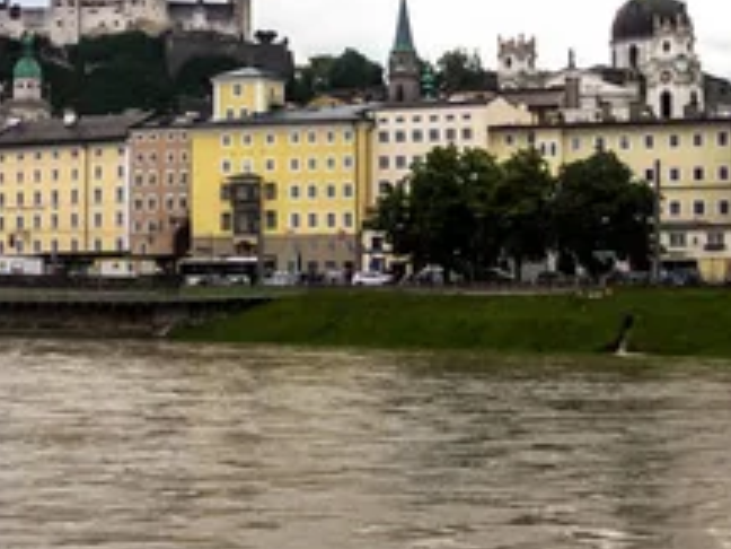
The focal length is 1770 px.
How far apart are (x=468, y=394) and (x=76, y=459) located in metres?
19.5

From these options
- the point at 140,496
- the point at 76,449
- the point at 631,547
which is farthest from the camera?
the point at 76,449

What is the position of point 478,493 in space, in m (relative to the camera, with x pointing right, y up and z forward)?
(2.06, -3.95, 32.27)

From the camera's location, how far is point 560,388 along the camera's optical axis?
5809cm

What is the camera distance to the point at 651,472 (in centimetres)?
3482

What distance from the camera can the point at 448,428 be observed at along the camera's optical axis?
44221 mm

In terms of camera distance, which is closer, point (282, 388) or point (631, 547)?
point (631, 547)

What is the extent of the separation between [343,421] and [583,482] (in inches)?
539

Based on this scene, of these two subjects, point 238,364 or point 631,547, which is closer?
point 631,547

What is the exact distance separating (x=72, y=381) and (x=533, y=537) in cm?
3969

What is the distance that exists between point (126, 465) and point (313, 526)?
9424 mm

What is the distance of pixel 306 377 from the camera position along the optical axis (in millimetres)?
64220

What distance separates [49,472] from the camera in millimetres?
35795

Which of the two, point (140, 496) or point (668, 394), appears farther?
point (668, 394)

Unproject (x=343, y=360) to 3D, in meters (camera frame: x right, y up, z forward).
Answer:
(-0.92, -3.62, 74.77)

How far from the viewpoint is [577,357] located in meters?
74.5

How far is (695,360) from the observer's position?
233ft

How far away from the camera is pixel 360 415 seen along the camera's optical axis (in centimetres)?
4821

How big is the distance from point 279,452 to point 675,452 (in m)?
8.63

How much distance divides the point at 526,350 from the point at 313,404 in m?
28.2

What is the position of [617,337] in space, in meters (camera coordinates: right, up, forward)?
(11.08, -2.74, 77.66)

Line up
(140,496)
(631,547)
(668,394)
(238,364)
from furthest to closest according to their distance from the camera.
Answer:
(238,364) > (668,394) > (140,496) > (631,547)

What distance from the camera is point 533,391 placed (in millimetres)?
56828
